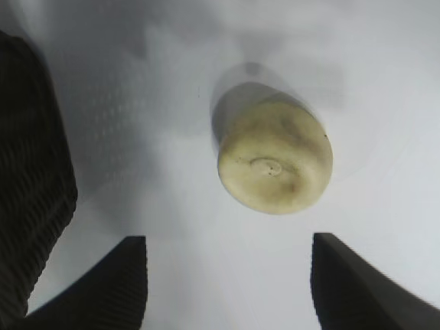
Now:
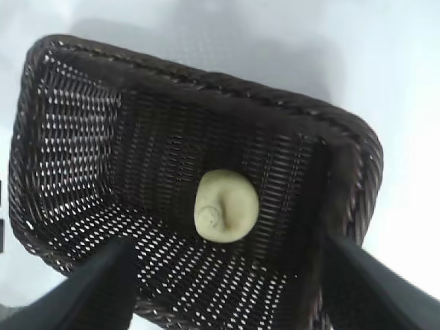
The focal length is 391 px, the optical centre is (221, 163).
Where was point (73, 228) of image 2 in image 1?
out of view
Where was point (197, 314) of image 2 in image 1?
out of view
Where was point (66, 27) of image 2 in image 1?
out of view
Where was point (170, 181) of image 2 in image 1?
out of view
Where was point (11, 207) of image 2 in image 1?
out of view
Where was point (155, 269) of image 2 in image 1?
out of view
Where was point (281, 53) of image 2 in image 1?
out of view
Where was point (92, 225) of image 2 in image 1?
out of view
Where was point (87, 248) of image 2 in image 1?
out of view
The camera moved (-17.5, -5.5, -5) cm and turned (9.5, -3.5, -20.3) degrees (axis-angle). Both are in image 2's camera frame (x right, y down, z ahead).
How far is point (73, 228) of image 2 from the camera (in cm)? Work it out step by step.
Same point in image 1: out of view, so can't triangulate
Depth by eye ≈ 35.7 cm
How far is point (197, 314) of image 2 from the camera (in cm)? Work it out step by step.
Same point in image 1: out of view, so can't triangulate
Depth by eye ≈ 30.0 cm
